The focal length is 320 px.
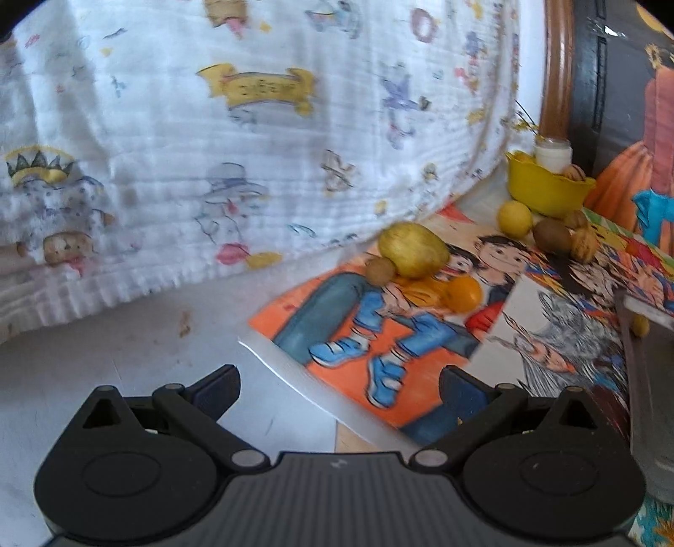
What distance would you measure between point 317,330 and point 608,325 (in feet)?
1.030

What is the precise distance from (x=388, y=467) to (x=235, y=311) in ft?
0.622

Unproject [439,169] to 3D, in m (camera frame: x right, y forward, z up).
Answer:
(0.106, 0.305, 0.131)

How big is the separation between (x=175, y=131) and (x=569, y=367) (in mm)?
314

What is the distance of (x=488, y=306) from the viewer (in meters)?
0.273

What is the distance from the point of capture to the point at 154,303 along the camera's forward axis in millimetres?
169

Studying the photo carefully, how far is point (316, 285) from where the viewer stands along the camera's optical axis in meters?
0.271

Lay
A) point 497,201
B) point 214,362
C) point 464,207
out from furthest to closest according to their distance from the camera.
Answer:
1. point 497,201
2. point 464,207
3. point 214,362

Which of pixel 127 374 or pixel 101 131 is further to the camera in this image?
pixel 127 374

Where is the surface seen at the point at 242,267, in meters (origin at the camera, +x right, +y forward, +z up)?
(-0.065, 0.201, 0.016)

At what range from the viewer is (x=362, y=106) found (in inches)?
7.41

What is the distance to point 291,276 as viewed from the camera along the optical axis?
0.843 ft

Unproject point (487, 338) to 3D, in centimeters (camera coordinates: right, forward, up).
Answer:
(12.0, 23.4, -3.8)

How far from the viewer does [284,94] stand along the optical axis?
0.479 feet

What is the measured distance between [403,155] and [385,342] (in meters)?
0.155

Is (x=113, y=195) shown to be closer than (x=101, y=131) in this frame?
No

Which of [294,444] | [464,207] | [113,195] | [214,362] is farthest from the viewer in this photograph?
[464,207]

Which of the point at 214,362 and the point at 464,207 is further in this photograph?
the point at 464,207

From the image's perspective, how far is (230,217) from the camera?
0.560 ft

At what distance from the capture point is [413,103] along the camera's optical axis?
224mm

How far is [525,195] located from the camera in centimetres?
51.0

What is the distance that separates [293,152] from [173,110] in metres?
0.078

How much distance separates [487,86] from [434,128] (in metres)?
0.162
